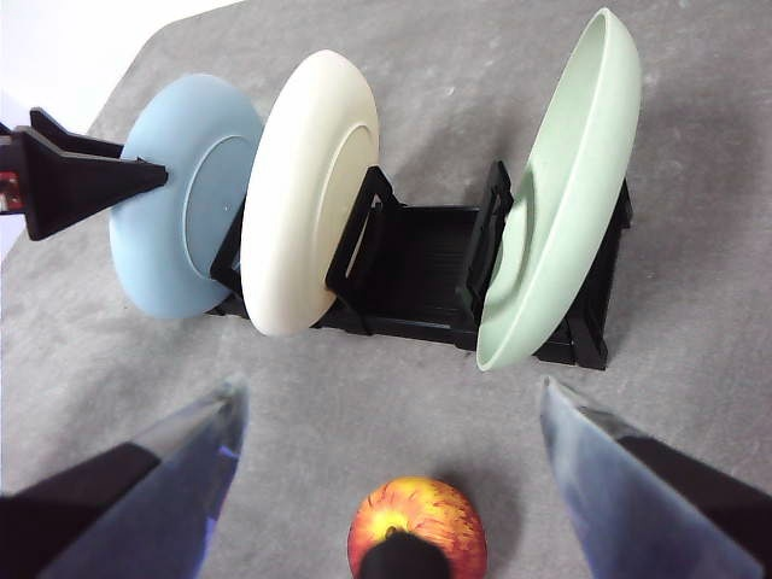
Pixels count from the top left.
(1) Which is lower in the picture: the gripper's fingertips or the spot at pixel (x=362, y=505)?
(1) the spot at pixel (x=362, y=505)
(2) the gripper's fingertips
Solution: (1) the spot at pixel (x=362, y=505)
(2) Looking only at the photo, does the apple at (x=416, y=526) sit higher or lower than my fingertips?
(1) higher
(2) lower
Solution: (2) lower
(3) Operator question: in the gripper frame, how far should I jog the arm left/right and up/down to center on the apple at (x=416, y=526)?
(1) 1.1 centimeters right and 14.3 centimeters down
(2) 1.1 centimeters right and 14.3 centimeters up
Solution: (1) 1.1 centimeters right and 14.3 centimeters down
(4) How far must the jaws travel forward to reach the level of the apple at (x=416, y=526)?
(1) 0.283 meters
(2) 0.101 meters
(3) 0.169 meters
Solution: (2) 0.101 meters
